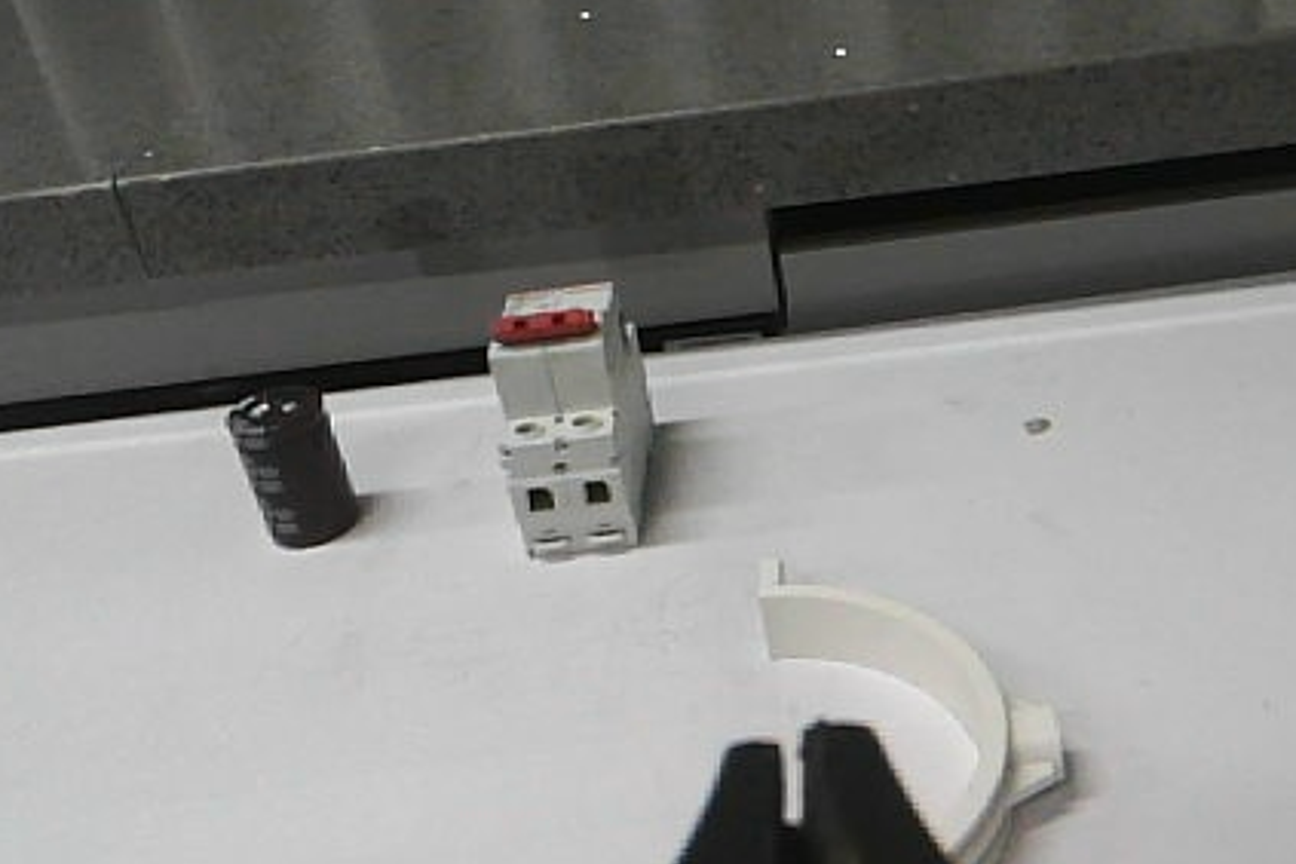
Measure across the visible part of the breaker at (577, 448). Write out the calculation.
Actual size ≈ 8.3 cm
Opposite edges: (558, 288), (589, 549)
Apparent size = sqrt((589 - 558)^2 + (549 - 288)^2) = 263 px
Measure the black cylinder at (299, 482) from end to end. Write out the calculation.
Actual size ≈ 5.3 cm
Opposite edges: (266, 389), (321, 542)
Apparent size = sqrt((321 - 266)^2 + (542 - 389)^2) = 163 px
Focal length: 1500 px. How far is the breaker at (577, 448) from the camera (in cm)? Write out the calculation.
Depth = focal length * actual size / apparent size = 1500 * 8.3 / 263 = 47.3 cm
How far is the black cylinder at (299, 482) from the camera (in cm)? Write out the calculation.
Depth = focal length * actual size / apparent size = 1500 * 5.3 / 163 = 48.8 cm
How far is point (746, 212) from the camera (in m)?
0.57
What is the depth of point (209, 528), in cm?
51.6
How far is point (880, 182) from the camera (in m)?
0.54
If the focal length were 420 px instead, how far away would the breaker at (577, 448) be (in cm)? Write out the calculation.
Depth = focal length * actual size / apparent size = 420 * 8.3 / 263 = 13.3 cm
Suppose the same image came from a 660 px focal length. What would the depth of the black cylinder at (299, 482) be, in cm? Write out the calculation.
Depth = focal length * actual size / apparent size = 660 * 5.3 / 163 = 21.5 cm
